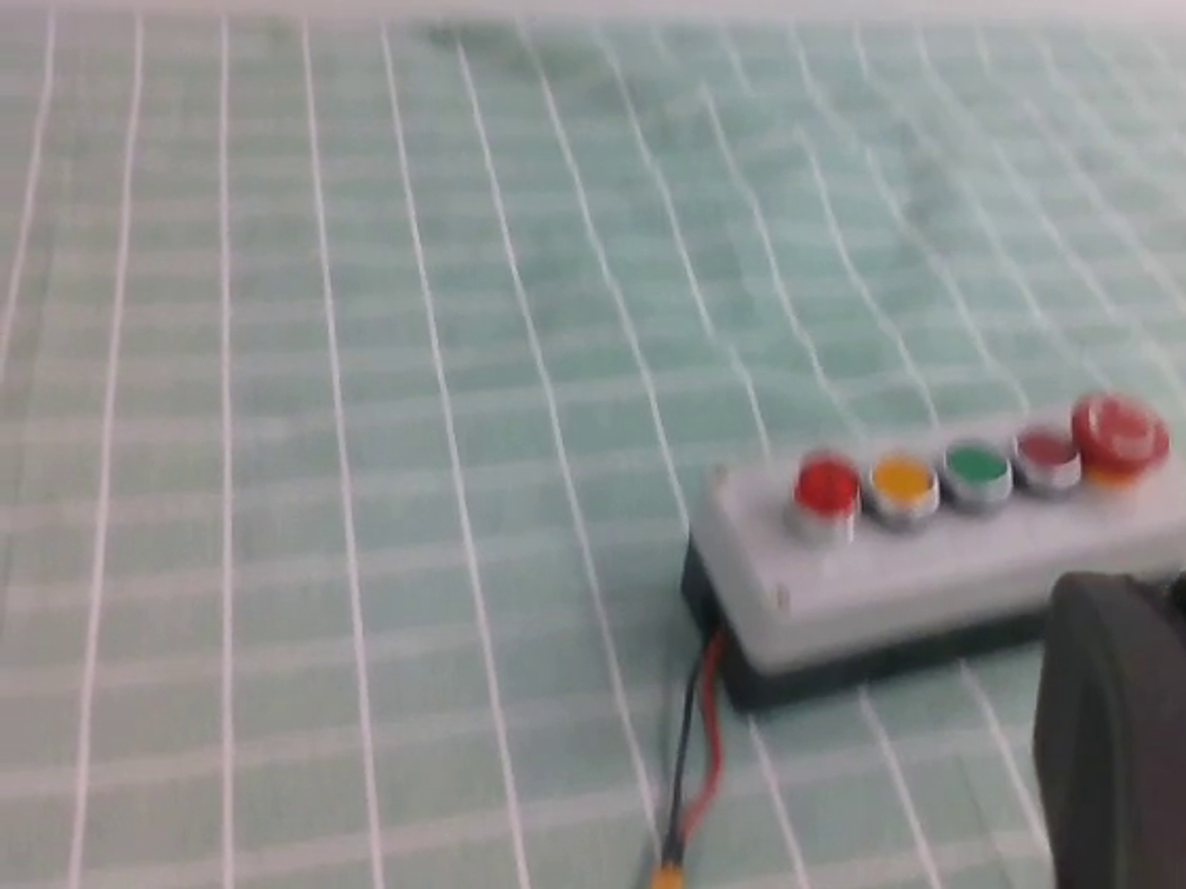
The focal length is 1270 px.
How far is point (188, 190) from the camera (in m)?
0.68
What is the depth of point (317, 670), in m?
0.48
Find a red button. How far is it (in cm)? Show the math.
Pixel: (1121, 437)
Endpoints: (1073, 433), (1168, 433)
Span in the image = 1168 - 1073 = 95 px
Real span ≈ 3.8 cm
Depth = focal length · real span / span in the image = 1270 · 3.8 / 95 = 50.8 cm
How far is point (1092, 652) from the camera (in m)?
0.10
